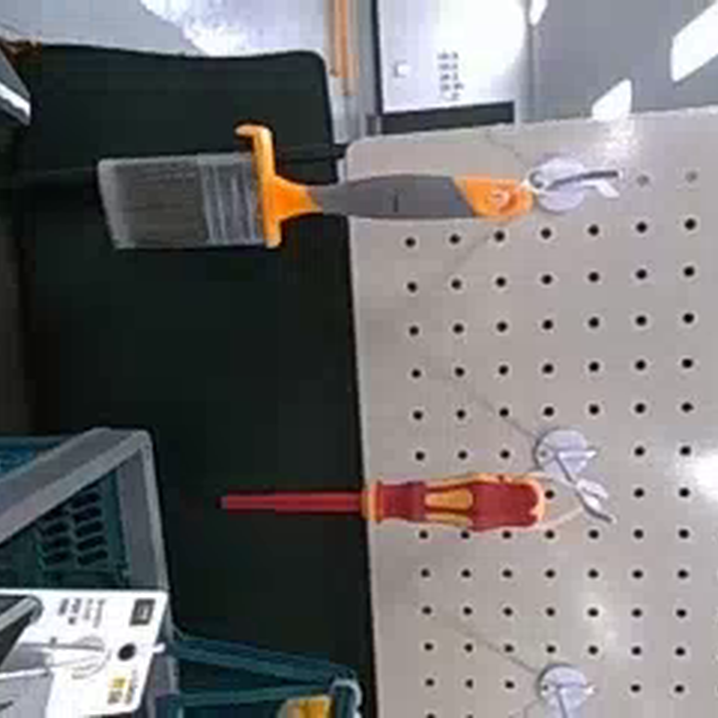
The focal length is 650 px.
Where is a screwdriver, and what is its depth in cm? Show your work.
Location: (480, 501)
Endpoints: (222, 502), (545, 502)
Apparent span = 545 - 222 = 323 px
Actual span ≈ 18.7 cm
Distance = focal length · actual span / apparent span = 650 · 18.7 / 323 = 37.6 cm
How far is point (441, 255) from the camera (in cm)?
42.5
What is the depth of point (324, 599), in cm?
50.3
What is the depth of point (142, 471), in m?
0.364
